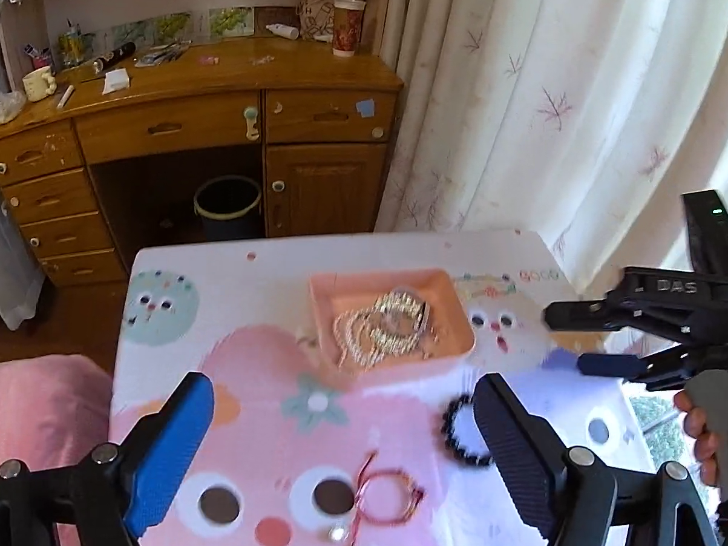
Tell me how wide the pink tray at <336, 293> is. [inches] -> 7.1 inches
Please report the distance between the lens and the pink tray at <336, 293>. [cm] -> 46.0 centimeters
